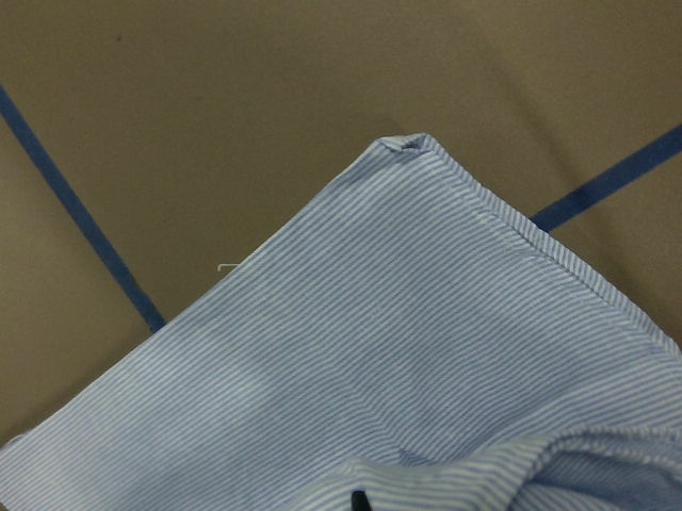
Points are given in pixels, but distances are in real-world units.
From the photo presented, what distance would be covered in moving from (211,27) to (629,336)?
0.231m

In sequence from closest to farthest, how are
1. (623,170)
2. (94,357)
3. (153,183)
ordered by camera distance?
(623,170) < (153,183) < (94,357)

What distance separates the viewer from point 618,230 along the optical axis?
210 millimetres

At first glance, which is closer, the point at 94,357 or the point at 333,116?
the point at 333,116

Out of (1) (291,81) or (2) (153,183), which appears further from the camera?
(2) (153,183)

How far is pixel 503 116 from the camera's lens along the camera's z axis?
0.693ft

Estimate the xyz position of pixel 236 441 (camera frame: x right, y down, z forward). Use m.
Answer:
(-0.053, 0.094, 0.248)

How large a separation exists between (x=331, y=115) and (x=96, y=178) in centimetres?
12.8

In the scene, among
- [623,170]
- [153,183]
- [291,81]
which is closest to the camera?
[623,170]

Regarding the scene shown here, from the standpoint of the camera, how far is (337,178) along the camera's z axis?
219 millimetres

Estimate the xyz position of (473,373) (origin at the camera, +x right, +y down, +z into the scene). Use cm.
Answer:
(5.8, 5.3, 21.9)

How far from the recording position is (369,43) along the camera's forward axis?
8.58 inches

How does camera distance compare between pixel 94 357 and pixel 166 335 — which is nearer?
pixel 166 335

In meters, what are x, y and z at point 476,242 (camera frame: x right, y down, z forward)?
(0.058, -0.005, 0.211)

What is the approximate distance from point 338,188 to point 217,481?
0.539 ft

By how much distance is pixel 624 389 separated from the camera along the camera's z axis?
8.08 inches

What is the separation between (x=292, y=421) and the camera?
241 millimetres

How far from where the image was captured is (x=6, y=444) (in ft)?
0.951

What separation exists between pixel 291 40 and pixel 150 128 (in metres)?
0.082

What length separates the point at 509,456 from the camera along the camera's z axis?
16.8 cm

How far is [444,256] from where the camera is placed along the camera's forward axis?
0.702 feet

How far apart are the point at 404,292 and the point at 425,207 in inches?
1.55

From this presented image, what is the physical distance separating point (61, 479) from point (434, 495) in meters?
0.237
